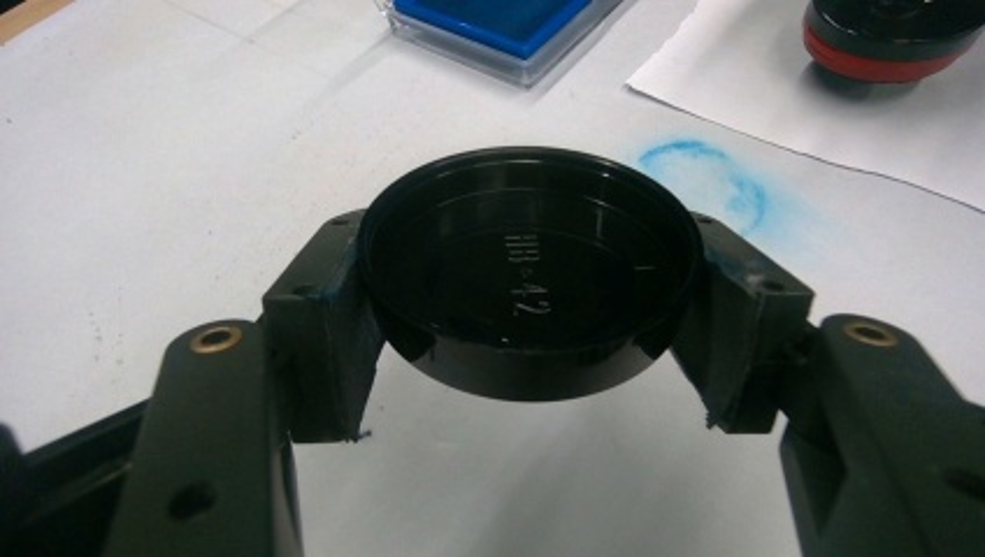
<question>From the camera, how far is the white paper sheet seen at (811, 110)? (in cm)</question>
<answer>18.9 cm.</answer>
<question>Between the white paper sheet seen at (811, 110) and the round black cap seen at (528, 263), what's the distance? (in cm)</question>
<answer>15.3 cm.</answer>
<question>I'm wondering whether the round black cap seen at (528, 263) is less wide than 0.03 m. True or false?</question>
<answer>False.</answer>
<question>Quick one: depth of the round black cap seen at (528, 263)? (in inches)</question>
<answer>4.2 in.</answer>
